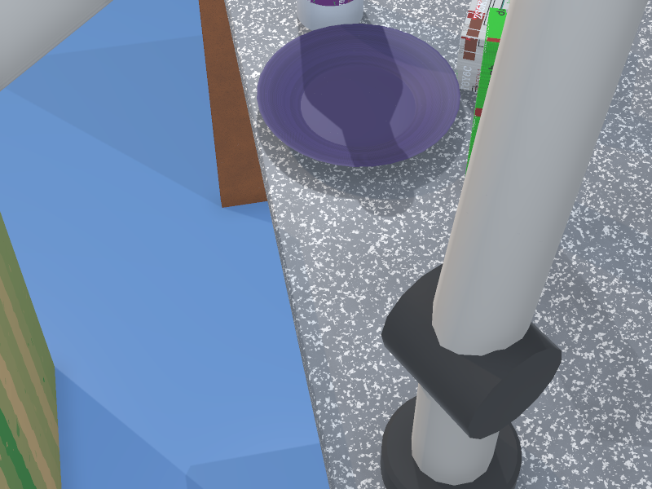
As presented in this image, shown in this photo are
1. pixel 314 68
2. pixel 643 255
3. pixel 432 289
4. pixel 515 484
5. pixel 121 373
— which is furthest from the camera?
pixel 121 373

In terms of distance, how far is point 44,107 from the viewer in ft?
7.756

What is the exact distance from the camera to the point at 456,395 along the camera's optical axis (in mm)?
758

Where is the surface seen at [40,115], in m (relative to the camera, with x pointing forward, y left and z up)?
(2.349, 0.592, 0.268)

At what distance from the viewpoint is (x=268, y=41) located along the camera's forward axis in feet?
4.145

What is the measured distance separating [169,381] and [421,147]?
3.140 ft

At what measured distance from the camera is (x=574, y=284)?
1058 millimetres

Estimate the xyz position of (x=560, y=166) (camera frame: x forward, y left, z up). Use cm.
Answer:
(62.3, -12.9, 4.3)

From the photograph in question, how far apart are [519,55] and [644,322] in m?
0.517

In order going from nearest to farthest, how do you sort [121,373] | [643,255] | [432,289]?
[432,289] → [643,255] → [121,373]

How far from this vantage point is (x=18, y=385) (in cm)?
156.7

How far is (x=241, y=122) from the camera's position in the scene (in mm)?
2025

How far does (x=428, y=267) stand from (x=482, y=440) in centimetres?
25.8

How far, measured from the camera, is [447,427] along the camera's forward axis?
0.826m

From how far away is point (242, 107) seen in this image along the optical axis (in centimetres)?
199.7

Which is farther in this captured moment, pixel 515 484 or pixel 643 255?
pixel 643 255

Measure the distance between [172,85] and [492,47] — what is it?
4.978ft

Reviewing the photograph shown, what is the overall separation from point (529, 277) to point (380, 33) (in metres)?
0.606

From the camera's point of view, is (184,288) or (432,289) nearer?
(432,289)

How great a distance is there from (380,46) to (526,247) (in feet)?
2.004

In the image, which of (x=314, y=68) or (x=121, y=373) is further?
(x=121, y=373)

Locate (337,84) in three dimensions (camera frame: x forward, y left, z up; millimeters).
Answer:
(1216, -12, 172)

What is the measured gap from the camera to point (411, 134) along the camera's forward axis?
3.820ft
